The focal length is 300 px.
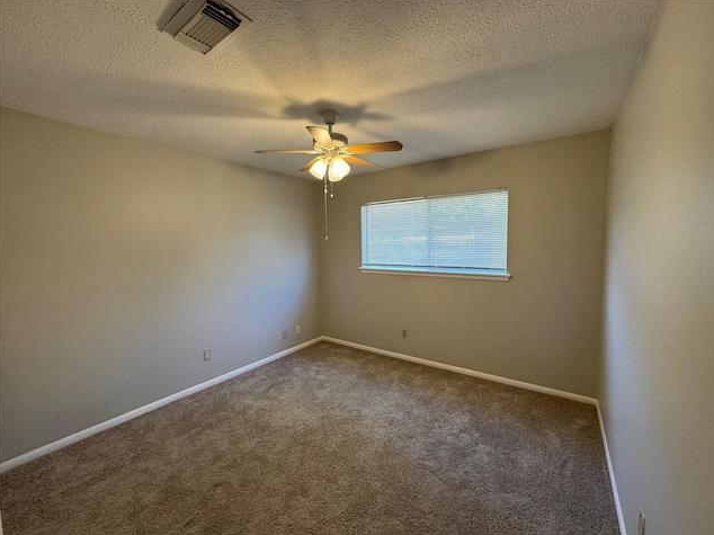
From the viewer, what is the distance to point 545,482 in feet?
6.16

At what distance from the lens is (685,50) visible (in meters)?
0.98

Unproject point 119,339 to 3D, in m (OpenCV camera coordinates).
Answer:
(-2.03, 0.62, 2.58)

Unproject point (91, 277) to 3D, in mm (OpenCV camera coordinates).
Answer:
(-2125, 81, 2406)

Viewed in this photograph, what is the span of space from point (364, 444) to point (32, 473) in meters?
2.23

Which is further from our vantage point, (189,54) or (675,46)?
(189,54)

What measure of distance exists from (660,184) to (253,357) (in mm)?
3780

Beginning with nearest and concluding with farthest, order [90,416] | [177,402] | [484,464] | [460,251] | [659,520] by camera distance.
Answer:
[659,520] < [484,464] < [90,416] < [177,402] < [460,251]

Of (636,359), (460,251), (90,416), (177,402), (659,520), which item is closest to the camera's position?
(659,520)

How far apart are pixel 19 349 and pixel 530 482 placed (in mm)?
3526

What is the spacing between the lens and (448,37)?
1.39m

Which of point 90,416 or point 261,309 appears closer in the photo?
point 90,416

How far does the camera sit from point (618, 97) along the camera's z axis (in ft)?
6.42

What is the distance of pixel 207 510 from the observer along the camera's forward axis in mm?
1710

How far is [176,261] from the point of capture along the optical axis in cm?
293

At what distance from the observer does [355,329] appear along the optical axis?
4306 millimetres

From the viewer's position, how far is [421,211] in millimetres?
3671

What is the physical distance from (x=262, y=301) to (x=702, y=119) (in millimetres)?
3720

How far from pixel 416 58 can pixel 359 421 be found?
2.62m

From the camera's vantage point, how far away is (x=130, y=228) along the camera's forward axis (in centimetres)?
260

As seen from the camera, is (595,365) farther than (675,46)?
Yes

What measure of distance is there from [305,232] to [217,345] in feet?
6.12

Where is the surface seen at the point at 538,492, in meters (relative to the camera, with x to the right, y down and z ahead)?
(1.09, 1.35, 1.80)
